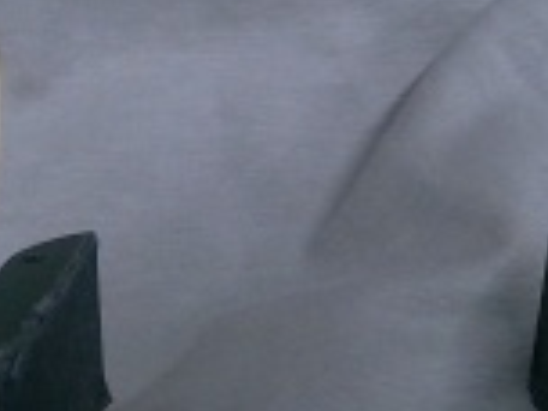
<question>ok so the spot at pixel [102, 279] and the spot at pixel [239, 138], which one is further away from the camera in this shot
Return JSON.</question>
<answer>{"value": "spot at pixel [239, 138]"}</answer>
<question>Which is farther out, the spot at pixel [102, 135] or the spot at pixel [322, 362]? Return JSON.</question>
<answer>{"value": "spot at pixel [102, 135]"}</answer>
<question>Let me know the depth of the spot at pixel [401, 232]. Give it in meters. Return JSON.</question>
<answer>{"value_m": 0.119}</answer>
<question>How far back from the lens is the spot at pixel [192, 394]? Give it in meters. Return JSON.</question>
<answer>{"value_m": 0.100}</answer>
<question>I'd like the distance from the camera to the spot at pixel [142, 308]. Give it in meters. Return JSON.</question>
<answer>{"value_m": 0.117}</answer>
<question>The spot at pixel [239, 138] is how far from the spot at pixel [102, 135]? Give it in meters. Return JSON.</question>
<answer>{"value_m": 0.027}</answer>
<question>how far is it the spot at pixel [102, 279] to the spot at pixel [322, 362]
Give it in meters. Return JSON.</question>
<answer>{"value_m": 0.040}</answer>
